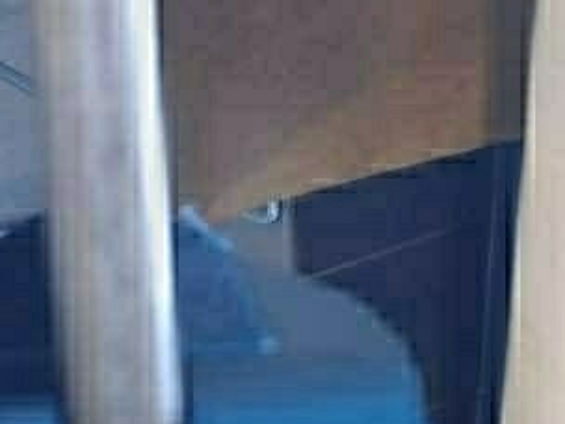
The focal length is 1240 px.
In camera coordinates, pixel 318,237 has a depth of 1.161 meters.
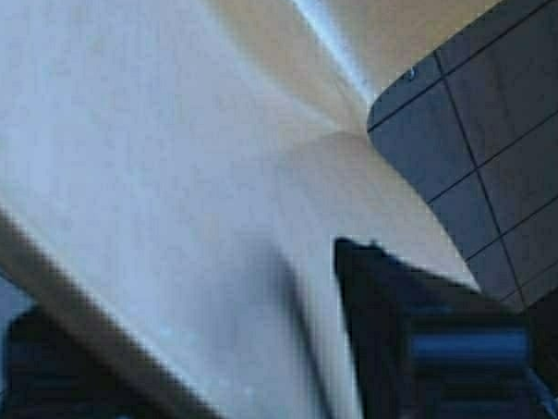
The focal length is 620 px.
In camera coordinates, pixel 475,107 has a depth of 1.185 meters.
